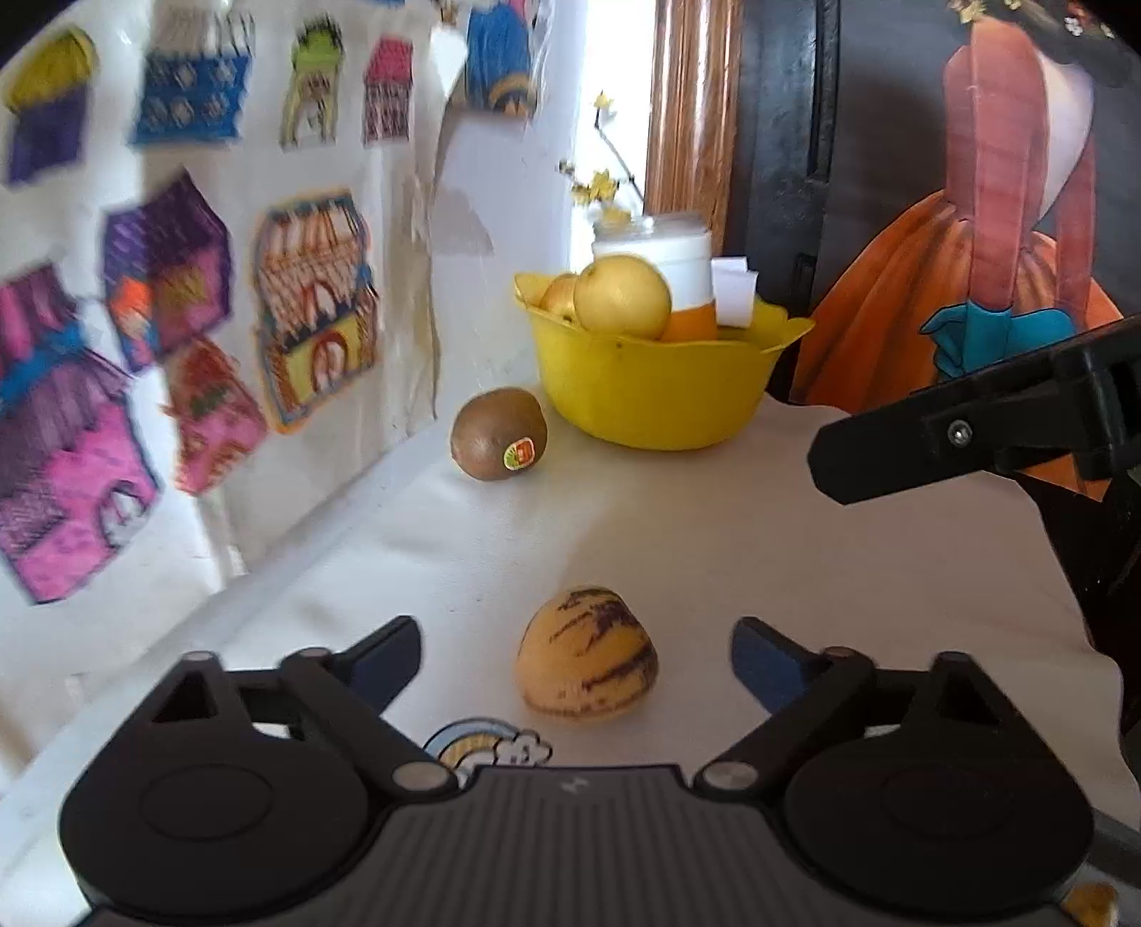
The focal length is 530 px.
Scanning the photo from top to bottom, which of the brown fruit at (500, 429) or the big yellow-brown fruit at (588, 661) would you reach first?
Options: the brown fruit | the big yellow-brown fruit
the brown fruit
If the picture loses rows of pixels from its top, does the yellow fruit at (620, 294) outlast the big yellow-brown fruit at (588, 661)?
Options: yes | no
no
